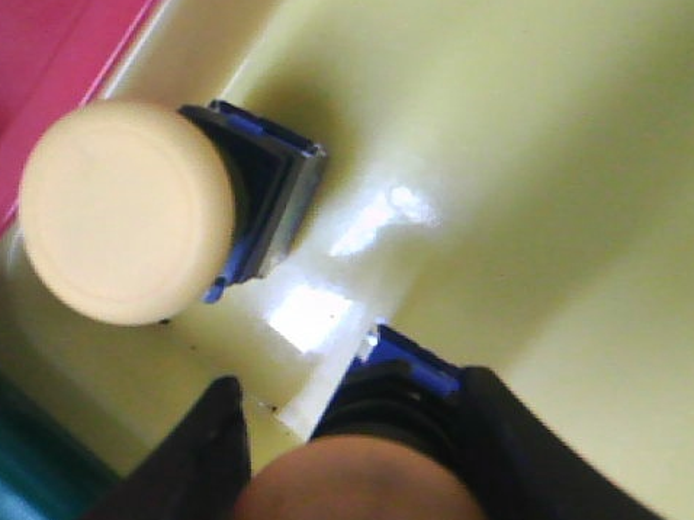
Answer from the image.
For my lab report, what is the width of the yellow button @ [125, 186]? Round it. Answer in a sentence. From the image, the width of the yellow button @ [125, 186] is estimated at 4 cm.
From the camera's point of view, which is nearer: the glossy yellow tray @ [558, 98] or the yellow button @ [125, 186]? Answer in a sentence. Of the glossy yellow tray @ [558, 98] and the yellow button @ [125, 186], the camera is closer to the yellow button.
